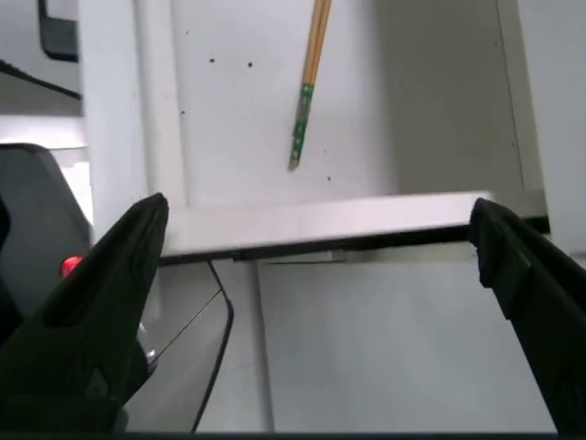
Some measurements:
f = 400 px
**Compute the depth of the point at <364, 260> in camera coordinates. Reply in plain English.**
Looking through the camera, the point at <364, 260> is about 35.3 centimeters away.

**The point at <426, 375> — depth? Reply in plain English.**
Along the camera's viewing axis, the point at <426, 375> is 28.9 centimeters out.

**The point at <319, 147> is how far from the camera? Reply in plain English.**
From the viewpoint of this photo, the point at <319, 147> is 35.2 centimeters away.

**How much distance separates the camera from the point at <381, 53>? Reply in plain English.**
In camera coordinates, the point at <381, 53> has a depth of 38.9 centimeters.

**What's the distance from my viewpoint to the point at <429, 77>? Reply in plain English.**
The point at <429, 77> appears at a camera distance of 40.9 centimeters.

